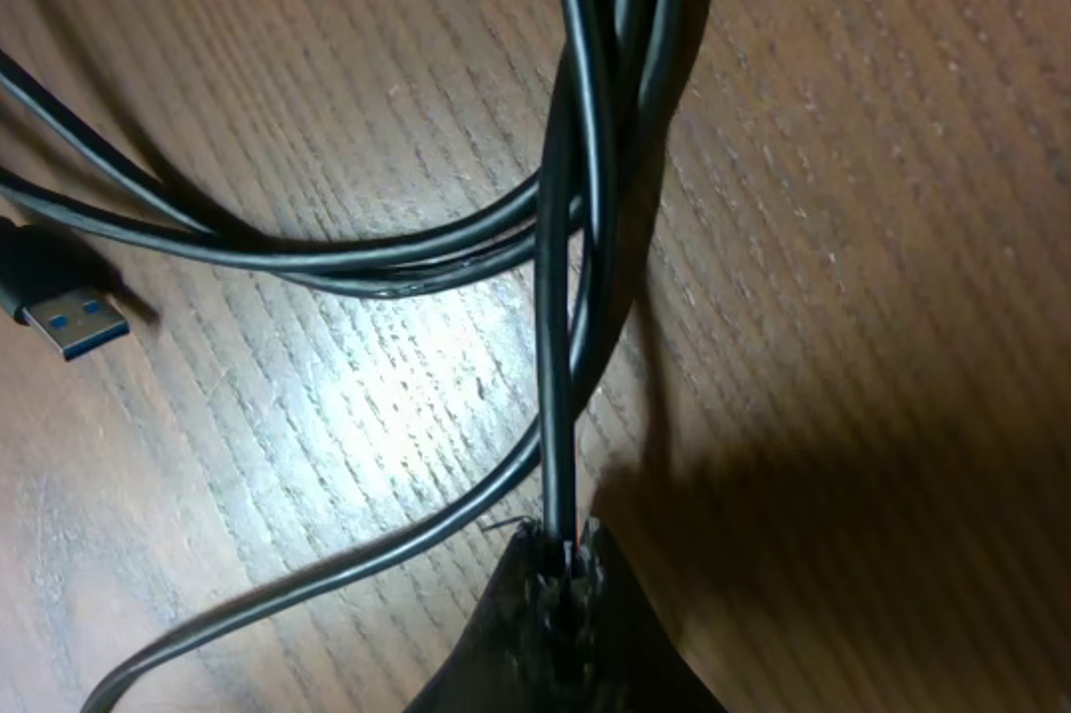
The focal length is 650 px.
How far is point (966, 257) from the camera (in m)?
0.083
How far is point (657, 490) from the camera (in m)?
0.101
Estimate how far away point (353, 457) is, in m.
0.116
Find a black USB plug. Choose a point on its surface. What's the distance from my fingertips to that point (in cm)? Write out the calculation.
Where the fingertips would meet: at (548, 589), depth ≈ 9.5 cm
Black USB plug: at (40, 273), depth ≈ 12.3 cm
Ahead = object depth − fingertip depth = 12.3 − 9.5 = 2.8 cm
Right of the fingertips ≈ -9.8 cm
Down from the fingertips ≈ -5.0 cm
Straight-line distance = √(ahead² + right² + down²) = √(2.8² + (-9.8)² + (-5.0)²) = 11.4 cm
